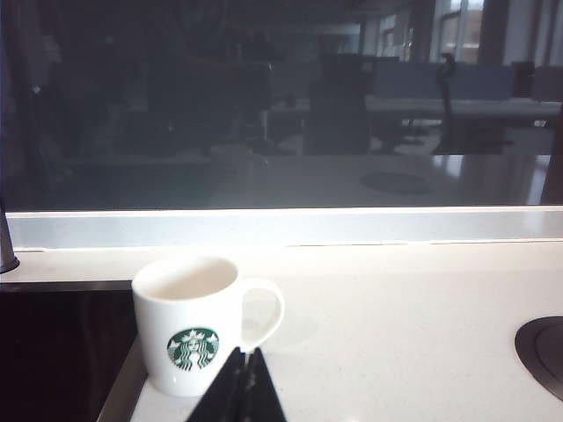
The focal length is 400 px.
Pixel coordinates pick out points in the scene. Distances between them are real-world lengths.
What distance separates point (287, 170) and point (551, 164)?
1.320 feet

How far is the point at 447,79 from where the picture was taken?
55.9cm

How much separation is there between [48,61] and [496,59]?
59.8 centimetres

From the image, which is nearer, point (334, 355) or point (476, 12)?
point (334, 355)

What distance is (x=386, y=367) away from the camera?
0.355 m

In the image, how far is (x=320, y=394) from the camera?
323 millimetres

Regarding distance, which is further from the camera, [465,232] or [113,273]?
[465,232]

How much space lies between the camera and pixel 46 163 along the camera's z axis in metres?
0.561

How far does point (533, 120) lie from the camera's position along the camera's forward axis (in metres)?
0.587

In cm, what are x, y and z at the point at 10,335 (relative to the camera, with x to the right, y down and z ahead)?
(-26.8, 12.2, 38.9)

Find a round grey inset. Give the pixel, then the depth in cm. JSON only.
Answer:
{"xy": [544, 351], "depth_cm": 36.1}

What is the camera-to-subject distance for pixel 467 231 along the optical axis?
0.619m

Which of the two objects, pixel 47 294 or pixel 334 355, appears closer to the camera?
pixel 334 355

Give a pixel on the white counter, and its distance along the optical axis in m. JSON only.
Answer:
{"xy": [405, 326], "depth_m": 0.411}

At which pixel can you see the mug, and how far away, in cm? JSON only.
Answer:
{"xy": [194, 321], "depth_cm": 29.7}

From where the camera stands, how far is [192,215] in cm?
58.2

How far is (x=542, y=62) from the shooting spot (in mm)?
559

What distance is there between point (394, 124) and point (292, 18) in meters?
0.200

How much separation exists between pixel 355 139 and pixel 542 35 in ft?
0.939

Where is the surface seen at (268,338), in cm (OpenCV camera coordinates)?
(-1.7, 12.6, 39.3)
